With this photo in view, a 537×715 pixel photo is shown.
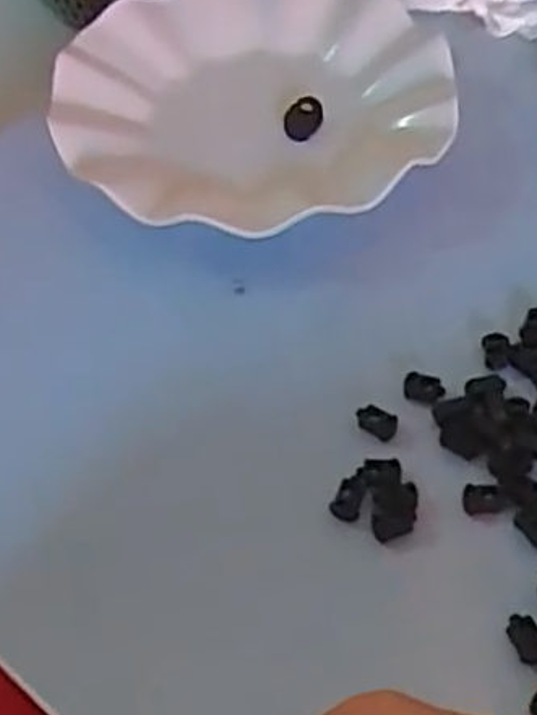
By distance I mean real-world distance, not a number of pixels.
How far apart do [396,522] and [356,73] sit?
0.238 metres

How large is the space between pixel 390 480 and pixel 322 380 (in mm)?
55

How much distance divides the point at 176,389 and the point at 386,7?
0.240 meters

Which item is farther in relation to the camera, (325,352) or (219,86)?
(219,86)

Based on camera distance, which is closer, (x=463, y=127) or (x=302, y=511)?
(x=302, y=511)

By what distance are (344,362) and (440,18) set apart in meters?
0.223

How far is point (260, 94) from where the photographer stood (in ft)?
1.561

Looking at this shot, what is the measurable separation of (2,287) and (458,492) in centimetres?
20.6

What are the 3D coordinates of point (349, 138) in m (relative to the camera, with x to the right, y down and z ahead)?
(0.038, -0.100, 0.452)

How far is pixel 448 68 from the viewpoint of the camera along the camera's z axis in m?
0.452

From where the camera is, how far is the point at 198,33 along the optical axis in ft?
1.683

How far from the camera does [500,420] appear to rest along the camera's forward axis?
0.353 meters

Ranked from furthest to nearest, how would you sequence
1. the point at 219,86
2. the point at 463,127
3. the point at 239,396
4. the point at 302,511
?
the point at 219,86
the point at 463,127
the point at 239,396
the point at 302,511

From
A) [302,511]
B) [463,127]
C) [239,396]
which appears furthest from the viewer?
[463,127]

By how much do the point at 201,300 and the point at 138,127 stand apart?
11.6 centimetres

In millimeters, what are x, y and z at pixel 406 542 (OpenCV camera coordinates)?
(48, 64, 336)

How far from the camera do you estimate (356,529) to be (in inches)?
13.45

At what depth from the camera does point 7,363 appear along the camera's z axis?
411mm

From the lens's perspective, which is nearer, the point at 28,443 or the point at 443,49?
the point at 28,443

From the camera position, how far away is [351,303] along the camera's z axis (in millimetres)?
404

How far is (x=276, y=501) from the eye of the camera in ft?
1.175

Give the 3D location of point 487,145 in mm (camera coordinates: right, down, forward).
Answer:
(100, -97, 442)

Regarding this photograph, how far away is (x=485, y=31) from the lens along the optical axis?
1.638 ft
